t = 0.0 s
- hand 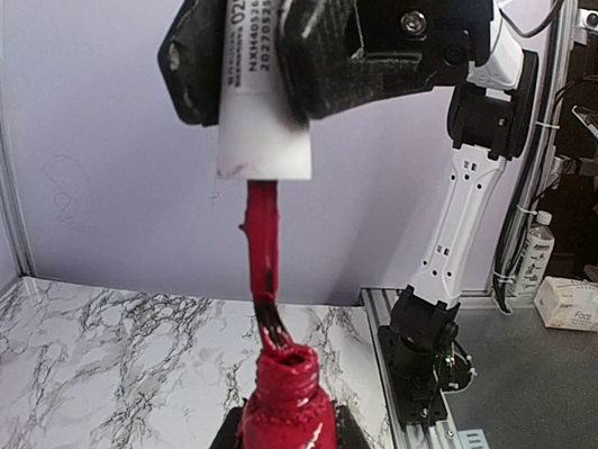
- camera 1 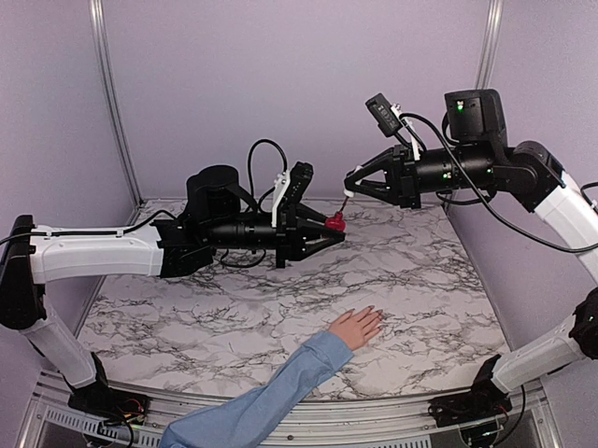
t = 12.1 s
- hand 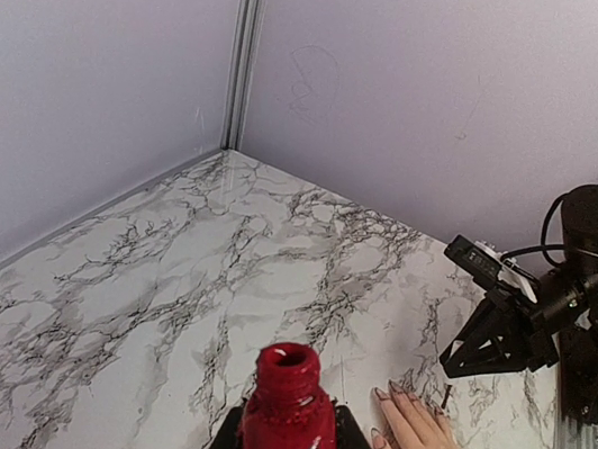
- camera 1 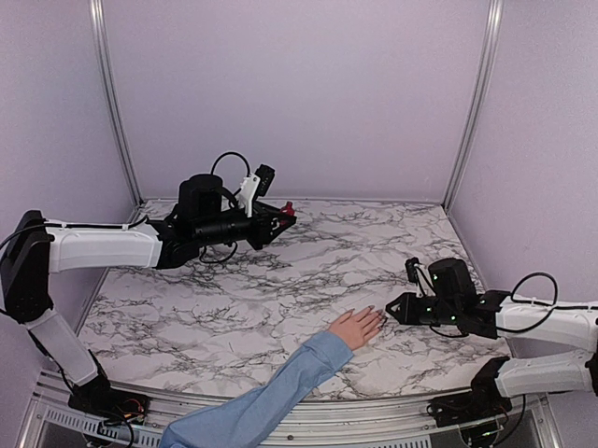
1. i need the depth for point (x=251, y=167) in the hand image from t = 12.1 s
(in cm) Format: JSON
{"estimate_cm": 72.9}
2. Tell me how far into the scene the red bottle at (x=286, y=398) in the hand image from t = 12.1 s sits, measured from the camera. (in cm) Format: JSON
{"estimate_cm": 6.7}
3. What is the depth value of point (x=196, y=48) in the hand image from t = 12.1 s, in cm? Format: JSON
{"estimate_cm": 61.1}
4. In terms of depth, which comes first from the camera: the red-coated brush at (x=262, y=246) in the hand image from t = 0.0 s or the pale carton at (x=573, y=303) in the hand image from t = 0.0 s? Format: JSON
{"estimate": "red-coated brush"}
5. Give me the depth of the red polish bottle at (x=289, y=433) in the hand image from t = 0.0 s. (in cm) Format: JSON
{"estimate_cm": 6.4}
